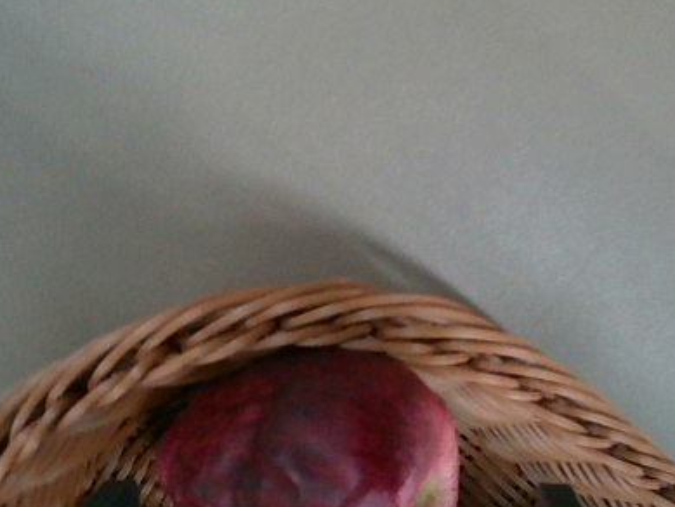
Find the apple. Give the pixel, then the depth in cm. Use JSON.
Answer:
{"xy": [314, 490], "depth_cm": 15.4}

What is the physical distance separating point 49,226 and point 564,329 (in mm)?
189

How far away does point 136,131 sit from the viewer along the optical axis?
0.230m

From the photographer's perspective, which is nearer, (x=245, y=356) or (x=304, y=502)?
(x=304, y=502)

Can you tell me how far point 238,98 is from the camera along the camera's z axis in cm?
23.0

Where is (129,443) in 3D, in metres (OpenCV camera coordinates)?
(-0.069, 0.063, 0.226)

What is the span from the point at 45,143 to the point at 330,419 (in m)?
0.140

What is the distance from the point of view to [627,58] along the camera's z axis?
23.4 cm

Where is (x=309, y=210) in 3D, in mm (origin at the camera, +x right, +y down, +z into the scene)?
(-9, -15, 238)

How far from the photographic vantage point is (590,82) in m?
0.235

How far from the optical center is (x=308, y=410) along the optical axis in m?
0.162

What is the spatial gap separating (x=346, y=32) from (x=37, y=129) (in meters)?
0.107

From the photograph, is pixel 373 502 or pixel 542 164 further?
pixel 542 164

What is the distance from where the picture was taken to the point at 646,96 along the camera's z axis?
237mm

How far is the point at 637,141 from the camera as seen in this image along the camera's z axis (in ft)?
0.788

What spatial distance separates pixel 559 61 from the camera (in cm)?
23.3

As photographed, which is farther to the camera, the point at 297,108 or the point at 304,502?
the point at 297,108

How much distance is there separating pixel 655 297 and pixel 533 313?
0.049 metres
